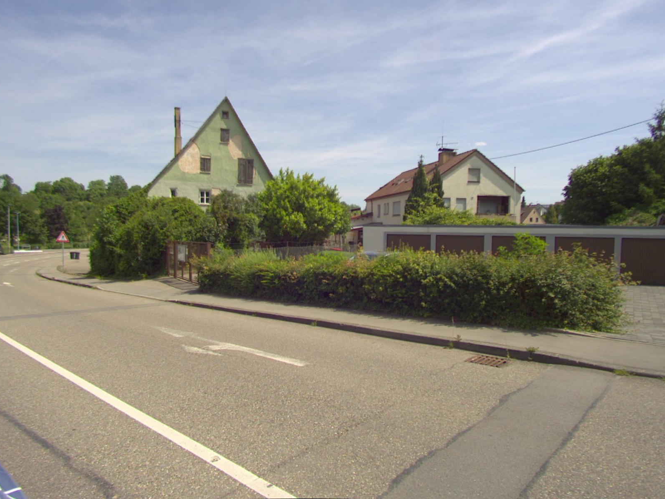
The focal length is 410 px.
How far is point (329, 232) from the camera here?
2874 cm

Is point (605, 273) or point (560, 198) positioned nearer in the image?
point (605, 273)

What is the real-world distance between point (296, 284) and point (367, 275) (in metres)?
2.36

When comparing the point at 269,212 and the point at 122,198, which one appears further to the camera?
the point at 122,198

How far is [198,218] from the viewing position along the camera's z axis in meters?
21.2

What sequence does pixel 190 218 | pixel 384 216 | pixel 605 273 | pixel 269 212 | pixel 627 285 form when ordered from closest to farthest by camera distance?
pixel 605 273, pixel 627 285, pixel 190 218, pixel 269 212, pixel 384 216

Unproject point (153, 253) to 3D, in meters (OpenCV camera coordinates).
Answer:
(-8.75, 0.18, 19.67)

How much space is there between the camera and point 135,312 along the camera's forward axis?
10276 millimetres

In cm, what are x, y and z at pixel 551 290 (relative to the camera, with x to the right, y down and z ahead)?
(354, 64, 696)

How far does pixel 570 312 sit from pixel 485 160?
107ft

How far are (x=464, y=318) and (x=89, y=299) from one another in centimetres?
1227

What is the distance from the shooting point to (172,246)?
60.8 ft

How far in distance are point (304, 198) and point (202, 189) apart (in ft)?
31.2

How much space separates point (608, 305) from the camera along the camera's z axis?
762 cm

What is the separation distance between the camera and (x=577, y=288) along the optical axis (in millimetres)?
6816

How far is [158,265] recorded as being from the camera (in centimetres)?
2027

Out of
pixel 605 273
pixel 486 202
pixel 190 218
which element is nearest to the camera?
pixel 605 273

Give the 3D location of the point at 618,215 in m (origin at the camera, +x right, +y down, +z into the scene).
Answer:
(15.53, -1.79, 23.60)

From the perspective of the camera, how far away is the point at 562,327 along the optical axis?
22.5ft

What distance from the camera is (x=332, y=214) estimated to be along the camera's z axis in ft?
87.9

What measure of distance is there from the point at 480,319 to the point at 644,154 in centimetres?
2302

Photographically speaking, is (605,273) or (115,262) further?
(115,262)

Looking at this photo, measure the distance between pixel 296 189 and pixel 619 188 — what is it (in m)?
18.6
